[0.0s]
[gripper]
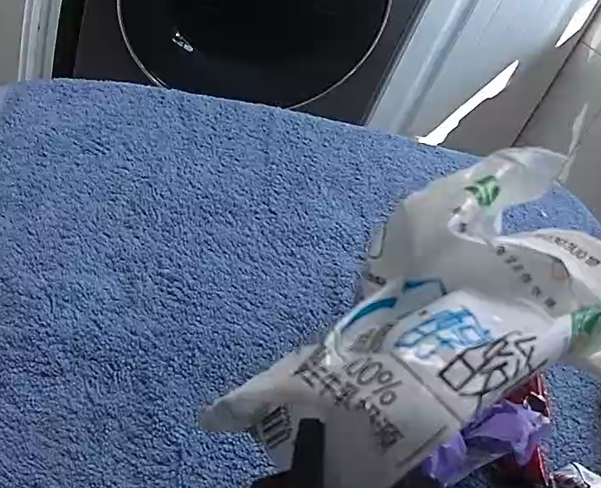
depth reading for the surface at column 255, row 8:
84 cm
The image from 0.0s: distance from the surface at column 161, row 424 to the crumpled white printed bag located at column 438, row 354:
15 cm
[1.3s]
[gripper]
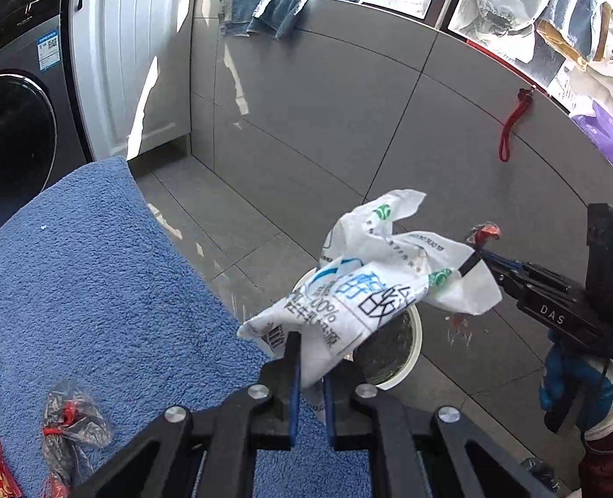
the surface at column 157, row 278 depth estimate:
19 cm
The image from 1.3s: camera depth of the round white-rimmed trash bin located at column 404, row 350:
45 cm
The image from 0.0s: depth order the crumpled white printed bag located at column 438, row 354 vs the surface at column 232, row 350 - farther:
the surface at column 232, row 350
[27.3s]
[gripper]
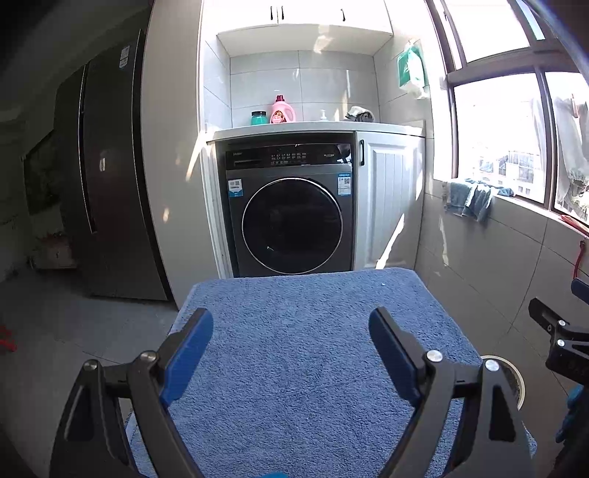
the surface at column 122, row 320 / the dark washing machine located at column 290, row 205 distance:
128 cm
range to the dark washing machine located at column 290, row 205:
103 cm
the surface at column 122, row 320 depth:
110 cm
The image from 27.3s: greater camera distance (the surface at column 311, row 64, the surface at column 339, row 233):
the surface at column 311, row 64
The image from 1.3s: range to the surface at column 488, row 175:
36 cm
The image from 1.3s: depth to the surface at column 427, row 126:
39 cm
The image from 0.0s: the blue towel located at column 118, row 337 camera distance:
22 cm
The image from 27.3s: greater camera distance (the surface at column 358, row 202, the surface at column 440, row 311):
the surface at column 358, row 202
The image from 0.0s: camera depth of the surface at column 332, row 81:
96 cm
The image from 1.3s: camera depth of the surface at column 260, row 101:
63 cm
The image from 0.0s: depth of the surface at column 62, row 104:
34 cm
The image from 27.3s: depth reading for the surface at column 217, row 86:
105 cm
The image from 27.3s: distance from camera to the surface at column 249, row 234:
108 cm
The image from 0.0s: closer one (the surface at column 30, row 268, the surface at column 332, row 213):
the surface at column 30, row 268
